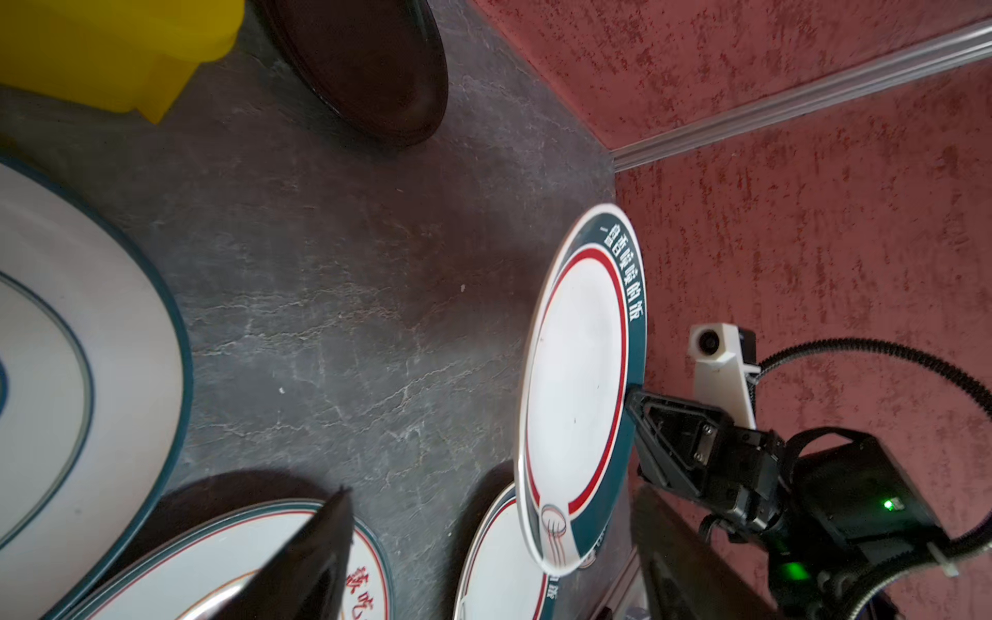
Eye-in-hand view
1. Suppose the yellow plastic bin seen at 111,55 gets flicked horizontally so it crosses the whole picture before leaving. Does it go left or right?
Right.
2. Does the part of the yellow plastic bin seen at 111,55 fall inside the right half of the frame?
No.
